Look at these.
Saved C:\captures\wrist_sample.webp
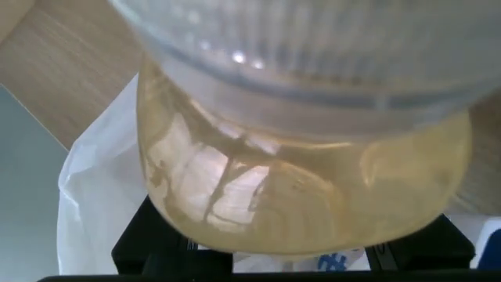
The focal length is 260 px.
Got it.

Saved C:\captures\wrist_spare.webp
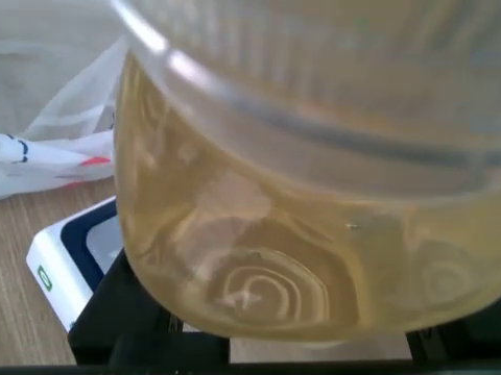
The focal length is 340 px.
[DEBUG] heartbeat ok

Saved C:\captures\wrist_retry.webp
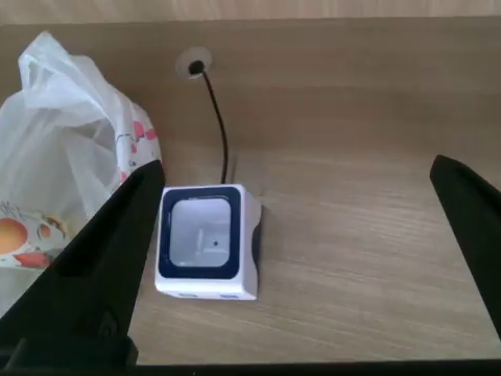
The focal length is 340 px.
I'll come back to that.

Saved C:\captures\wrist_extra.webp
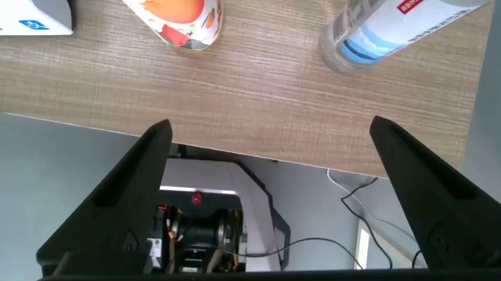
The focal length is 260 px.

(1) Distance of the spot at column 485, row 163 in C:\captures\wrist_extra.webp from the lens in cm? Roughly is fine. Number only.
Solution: 91
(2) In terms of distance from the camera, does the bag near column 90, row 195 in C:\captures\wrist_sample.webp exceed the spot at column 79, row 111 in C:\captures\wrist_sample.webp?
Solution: no
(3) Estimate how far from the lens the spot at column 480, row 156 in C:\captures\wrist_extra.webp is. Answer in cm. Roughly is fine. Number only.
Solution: 91
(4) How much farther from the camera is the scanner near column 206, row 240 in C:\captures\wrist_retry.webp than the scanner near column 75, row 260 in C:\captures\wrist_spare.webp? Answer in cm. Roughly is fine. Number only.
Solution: 12
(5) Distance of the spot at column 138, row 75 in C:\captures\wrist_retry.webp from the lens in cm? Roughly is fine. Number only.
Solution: 51
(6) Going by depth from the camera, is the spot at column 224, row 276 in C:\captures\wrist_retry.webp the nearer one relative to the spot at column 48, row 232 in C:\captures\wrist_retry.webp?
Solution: yes
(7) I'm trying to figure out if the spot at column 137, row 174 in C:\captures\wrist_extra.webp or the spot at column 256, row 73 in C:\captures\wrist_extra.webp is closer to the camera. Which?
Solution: spot at column 137, row 174 in C:\captures\wrist_extra.webp
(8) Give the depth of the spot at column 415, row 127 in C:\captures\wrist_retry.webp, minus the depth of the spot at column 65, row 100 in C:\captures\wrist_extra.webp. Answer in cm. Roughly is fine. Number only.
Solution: 12
